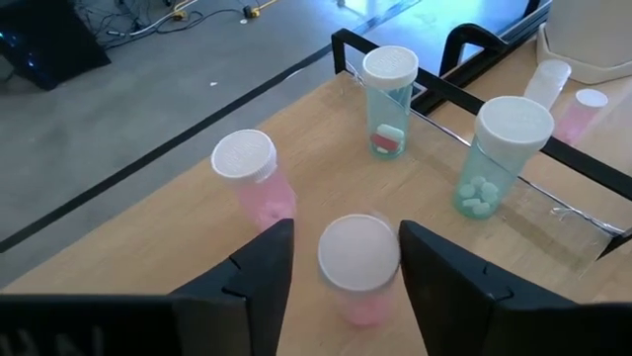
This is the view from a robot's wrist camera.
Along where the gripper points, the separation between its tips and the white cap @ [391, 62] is 7.2 cm.
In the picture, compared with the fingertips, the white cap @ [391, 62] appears higher.
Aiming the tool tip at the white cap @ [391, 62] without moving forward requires 2.6 cm to the right and 5.7 cm up.
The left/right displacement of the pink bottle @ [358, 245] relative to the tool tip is 0.3 cm to the right.
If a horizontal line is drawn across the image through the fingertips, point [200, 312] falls below it.
